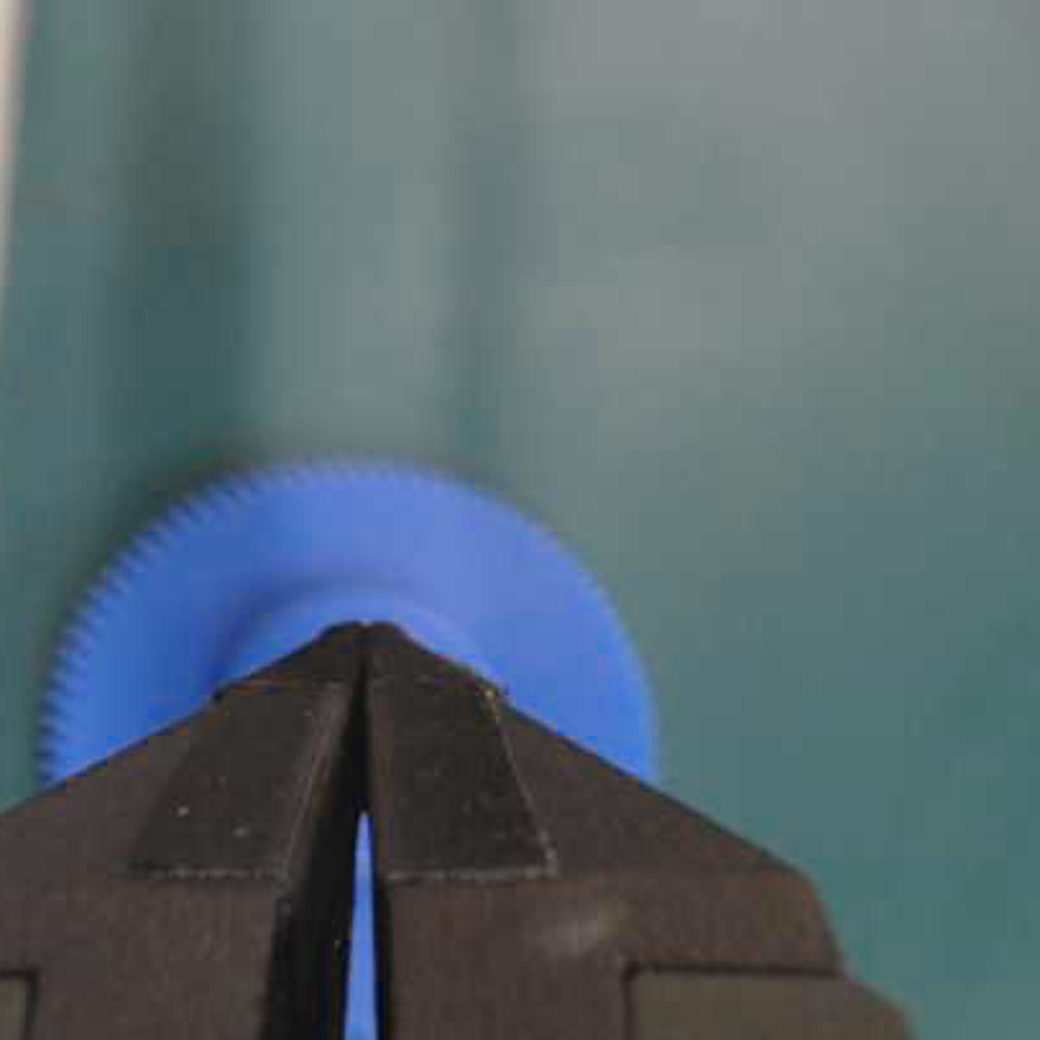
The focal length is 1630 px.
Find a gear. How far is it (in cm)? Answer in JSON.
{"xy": [182, 604], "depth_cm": 34.2}
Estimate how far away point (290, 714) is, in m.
0.133
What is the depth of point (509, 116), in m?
0.417
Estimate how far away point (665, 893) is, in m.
0.093
